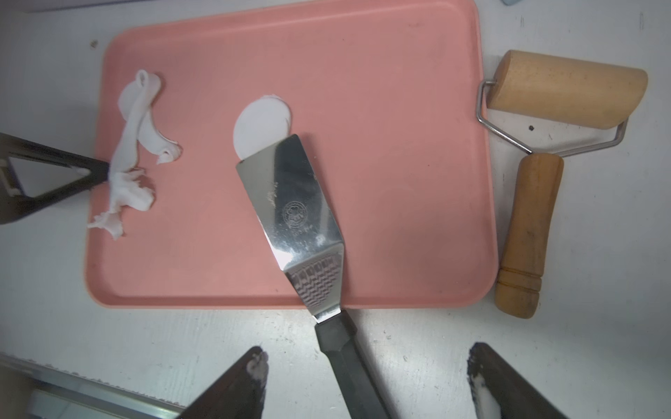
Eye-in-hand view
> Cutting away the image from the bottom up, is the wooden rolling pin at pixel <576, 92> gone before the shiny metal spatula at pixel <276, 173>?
no
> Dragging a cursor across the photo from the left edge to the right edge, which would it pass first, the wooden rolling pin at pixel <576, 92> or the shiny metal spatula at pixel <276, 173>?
the shiny metal spatula
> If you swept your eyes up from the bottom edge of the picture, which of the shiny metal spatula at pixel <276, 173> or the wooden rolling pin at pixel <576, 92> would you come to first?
the shiny metal spatula
